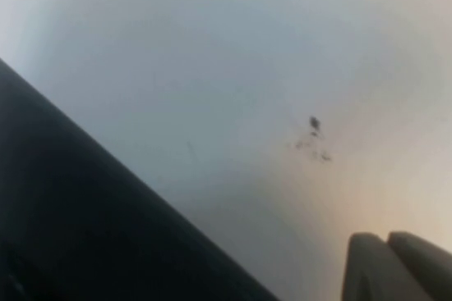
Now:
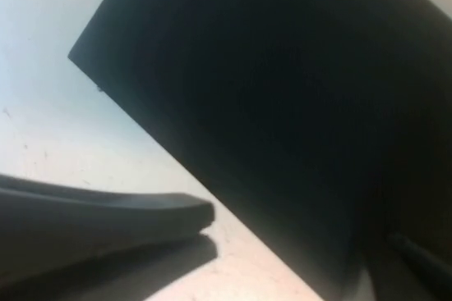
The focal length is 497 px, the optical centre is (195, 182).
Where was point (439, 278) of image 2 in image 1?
on the gripper
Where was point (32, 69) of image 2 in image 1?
out of view
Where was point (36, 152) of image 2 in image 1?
out of view
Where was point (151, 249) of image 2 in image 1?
out of view
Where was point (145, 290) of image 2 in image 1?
out of view
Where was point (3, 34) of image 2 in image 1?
out of view
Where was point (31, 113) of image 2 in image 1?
out of view
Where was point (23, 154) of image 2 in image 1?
out of view
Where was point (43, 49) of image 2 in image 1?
out of view
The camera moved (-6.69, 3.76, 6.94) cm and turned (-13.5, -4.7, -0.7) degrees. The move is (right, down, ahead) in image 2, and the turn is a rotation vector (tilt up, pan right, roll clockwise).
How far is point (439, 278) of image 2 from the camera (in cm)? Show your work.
Match in image 1: it moves with the camera, so can't triangulate
Depth by eye ≈ 9.6 cm
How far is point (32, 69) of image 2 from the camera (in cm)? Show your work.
Match in image 1: out of view, so can't triangulate
Depth by eye ≈ 19.4 cm
